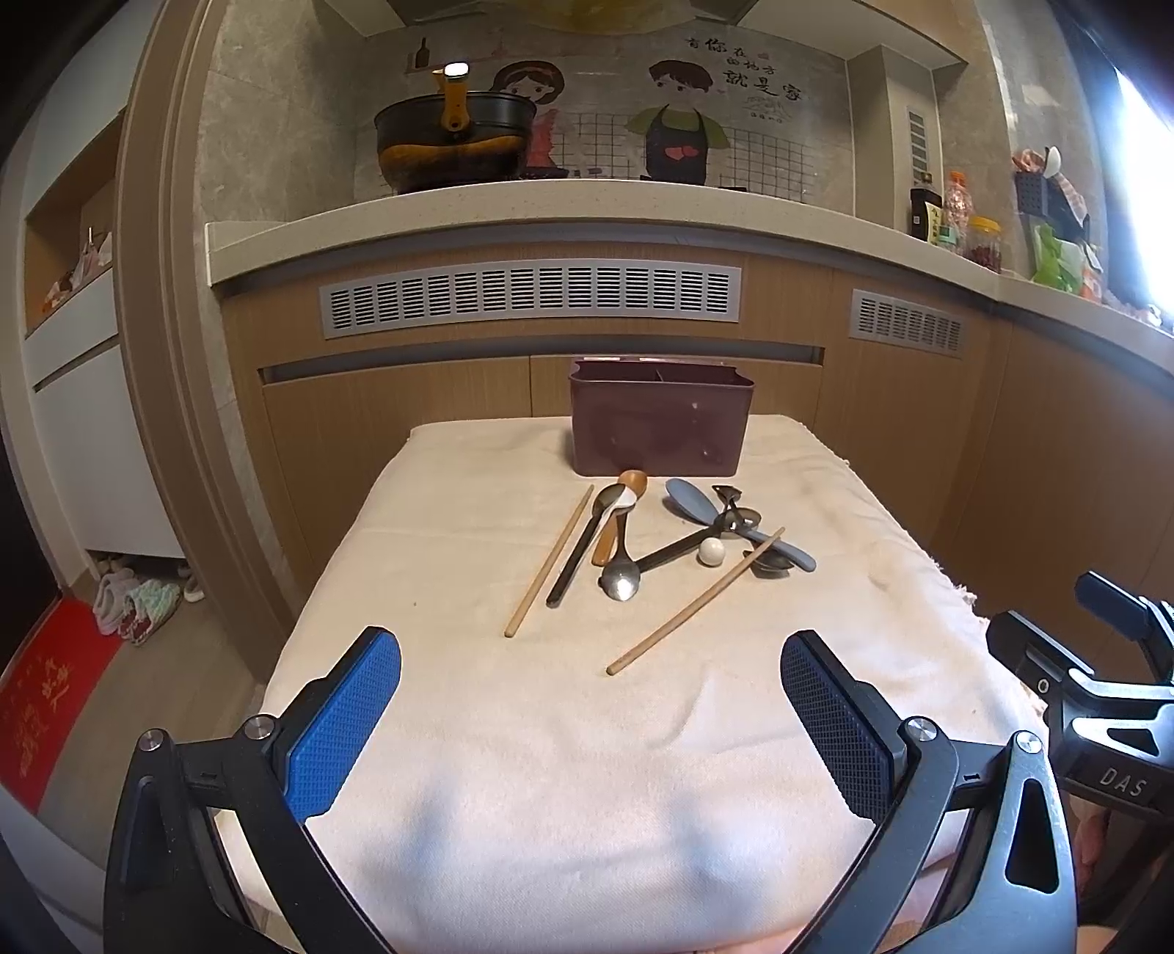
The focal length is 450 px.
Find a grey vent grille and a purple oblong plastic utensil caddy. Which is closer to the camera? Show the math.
Grey vent grille: at (552, 286), depth ≈ 54.4 cm
Purple oblong plastic utensil caddy: at (654, 415), depth ≈ 43.7 cm
Compare the depths: 43.7 < 54.4
Closer: purple oblong plastic utensil caddy
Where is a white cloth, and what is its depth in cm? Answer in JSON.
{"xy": [527, 800], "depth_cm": 18.1}
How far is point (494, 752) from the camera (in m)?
0.205
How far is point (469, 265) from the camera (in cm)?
52.2
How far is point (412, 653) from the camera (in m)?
0.262
